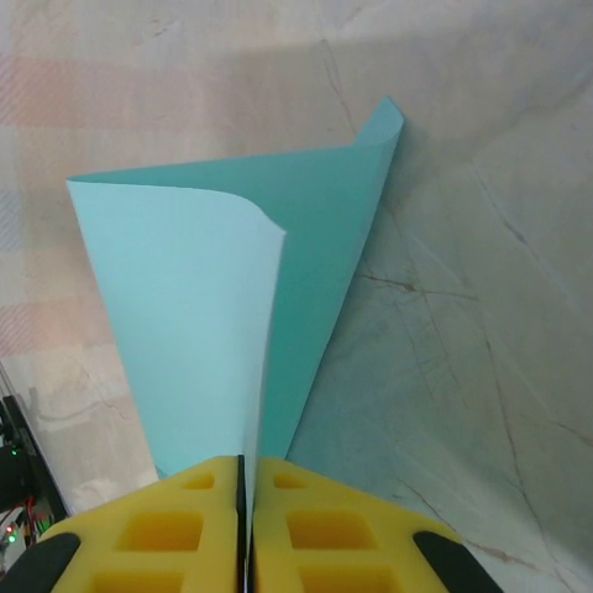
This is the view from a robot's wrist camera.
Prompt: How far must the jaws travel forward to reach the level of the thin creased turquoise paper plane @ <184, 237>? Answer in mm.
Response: Estimated 21 millimeters.

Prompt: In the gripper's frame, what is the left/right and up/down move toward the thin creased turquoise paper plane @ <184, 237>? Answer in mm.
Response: The gripper should go 12 millimeters to the left and 42 millimeters up.

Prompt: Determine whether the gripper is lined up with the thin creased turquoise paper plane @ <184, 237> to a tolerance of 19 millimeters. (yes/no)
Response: No

